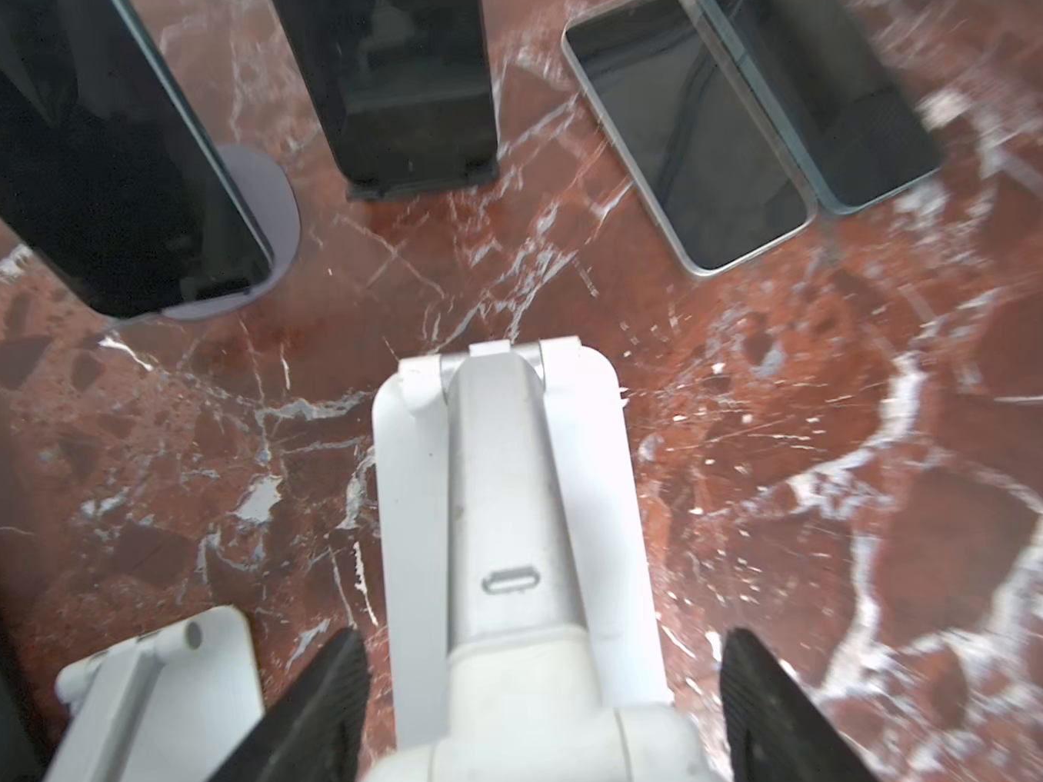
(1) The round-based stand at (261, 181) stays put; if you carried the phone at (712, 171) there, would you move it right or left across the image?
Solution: left
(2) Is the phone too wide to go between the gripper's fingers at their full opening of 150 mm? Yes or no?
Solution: no
